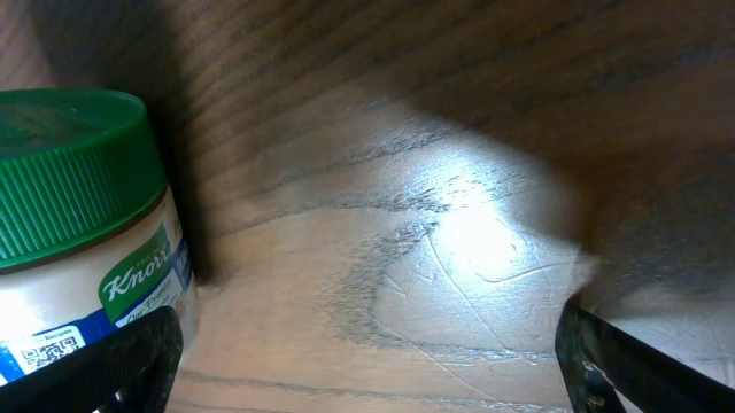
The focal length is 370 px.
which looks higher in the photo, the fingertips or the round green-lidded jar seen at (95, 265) The round green-lidded jar seen at (95, 265) is higher in the photo.
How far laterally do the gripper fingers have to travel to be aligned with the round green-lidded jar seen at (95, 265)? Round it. Just about 6 centimetres left.
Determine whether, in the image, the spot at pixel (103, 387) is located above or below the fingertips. In the image, the spot at pixel (103, 387) is below the fingertips.
